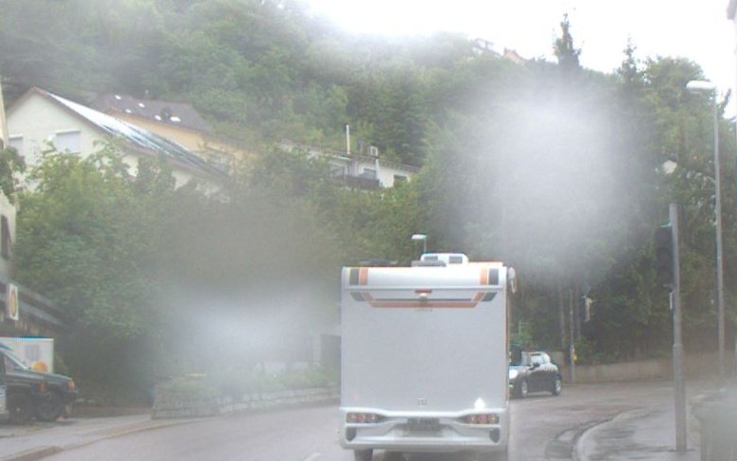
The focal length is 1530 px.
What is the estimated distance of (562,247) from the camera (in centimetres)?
6163

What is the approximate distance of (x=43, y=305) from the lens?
5318cm

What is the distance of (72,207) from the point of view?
5791 cm

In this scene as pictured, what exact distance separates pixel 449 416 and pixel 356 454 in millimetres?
1401

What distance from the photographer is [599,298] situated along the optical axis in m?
63.3

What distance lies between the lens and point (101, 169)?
68914 mm

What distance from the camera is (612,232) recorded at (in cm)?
6038

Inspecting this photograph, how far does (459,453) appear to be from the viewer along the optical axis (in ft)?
64.7

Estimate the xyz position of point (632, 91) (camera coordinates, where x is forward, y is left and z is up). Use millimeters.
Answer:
(66088, -11350, 5656)

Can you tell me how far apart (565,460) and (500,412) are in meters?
2.70

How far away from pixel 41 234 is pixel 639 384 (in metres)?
23.6

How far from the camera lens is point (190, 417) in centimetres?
3425

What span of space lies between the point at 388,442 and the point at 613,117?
47.8 m

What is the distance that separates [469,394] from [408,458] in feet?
3.64

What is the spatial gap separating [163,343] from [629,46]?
77.3 ft

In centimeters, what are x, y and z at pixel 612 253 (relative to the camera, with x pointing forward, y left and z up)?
(6323, -1008, -88)

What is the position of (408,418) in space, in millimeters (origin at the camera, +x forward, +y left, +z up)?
(19726, -520, -2320)

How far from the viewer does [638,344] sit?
6485cm
